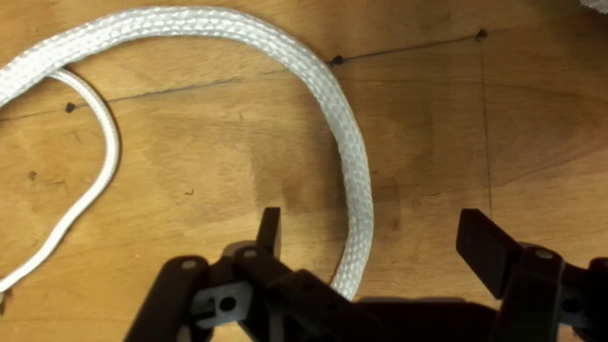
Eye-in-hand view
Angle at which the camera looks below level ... 77°
